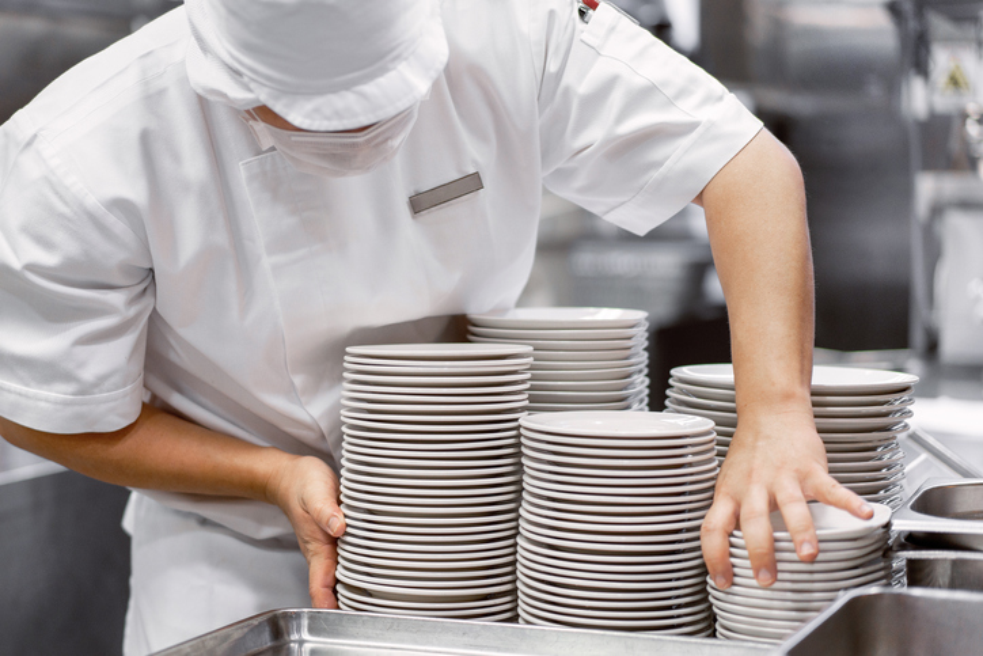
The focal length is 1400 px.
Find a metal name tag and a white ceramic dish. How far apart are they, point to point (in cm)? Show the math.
Metal name tag: at (446, 193), depth: about 132.9 cm
White ceramic dish: at (819, 378), depth: about 128.6 cm
Gap across the image: about 38.6 cm
Depth gap = 132.9 - 128.6 = 4.3 cm
Distance = sqrt(gap across the image^2 + depth gap^2) = sqrt(38.6^2 + 4.3^2) = 38.8 cm
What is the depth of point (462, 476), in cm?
116.8
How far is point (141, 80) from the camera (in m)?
1.243
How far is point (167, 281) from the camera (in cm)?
127.9
